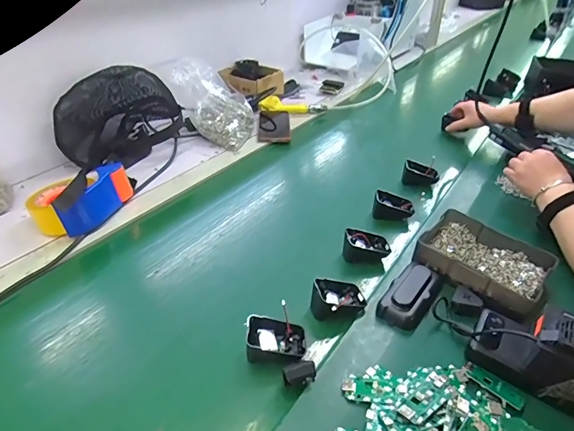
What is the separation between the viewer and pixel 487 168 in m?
0.901

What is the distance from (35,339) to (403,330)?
54.6 centimetres

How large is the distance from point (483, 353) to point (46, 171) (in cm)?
85.4

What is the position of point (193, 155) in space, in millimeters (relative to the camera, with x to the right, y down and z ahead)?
(-203, -129, 851)

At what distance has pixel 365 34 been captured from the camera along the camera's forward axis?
1.203 m

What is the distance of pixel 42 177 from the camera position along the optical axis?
0.813 m

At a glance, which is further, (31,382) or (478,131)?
(478,131)

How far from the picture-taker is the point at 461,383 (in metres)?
0.427

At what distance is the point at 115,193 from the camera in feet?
2.191

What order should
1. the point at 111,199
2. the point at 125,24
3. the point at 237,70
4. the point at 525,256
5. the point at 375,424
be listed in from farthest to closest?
1. the point at 237,70
2. the point at 125,24
3. the point at 111,199
4. the point at 525,256
5. the point at 375,424

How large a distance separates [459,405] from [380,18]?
130.8 cm

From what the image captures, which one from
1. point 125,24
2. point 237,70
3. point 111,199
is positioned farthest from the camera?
point 237,70

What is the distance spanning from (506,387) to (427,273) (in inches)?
6.31

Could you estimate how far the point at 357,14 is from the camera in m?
1.424

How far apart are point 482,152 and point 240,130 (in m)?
0.572

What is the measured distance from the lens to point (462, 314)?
0.504 metres

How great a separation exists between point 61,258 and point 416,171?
24.93 inches

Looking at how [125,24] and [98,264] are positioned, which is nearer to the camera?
[98,264]

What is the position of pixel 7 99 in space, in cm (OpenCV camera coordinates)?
(-54.0, -22.3, 75.8)

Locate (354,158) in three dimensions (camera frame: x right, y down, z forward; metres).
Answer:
(0.153, -0.128, 0.892)

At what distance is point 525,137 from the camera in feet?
2.796

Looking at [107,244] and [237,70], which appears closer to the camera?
[107,244]

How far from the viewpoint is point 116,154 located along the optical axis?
2.712 ft
